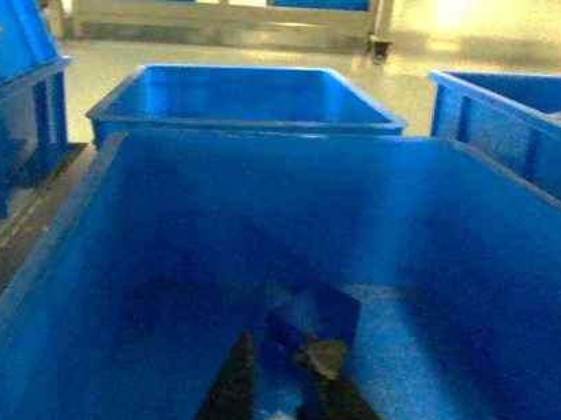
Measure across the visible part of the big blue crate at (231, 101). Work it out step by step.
True size ≈ 33.7 cm
Opposite edges: (94, 107), (369, 96)
Size in pixels = √((369 − 94)² + (107 − 96)²) = 275 px
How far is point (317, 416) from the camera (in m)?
0.079
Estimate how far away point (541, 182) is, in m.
0.616
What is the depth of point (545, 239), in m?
0.365
